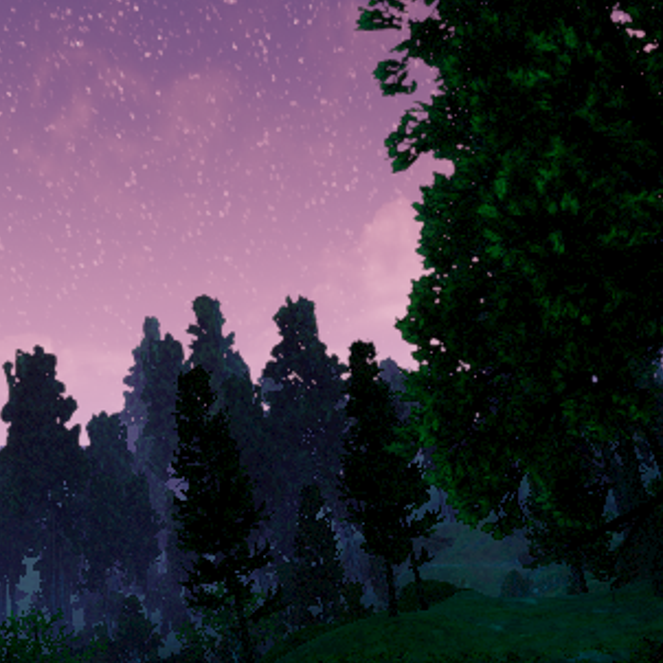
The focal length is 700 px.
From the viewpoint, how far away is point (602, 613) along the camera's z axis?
40488mm

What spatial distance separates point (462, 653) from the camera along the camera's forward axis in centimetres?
3548

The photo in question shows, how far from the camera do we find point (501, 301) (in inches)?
312

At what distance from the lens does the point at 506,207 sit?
5385 millimetres

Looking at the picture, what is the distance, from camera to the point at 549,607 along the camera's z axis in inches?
1749

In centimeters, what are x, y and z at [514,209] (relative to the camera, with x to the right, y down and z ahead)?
(144, -94, 540)

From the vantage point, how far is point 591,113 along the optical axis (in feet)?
22.2

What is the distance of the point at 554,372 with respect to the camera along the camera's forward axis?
7569 millimetres

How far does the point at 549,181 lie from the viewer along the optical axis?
5.29m

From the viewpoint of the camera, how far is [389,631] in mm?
38139
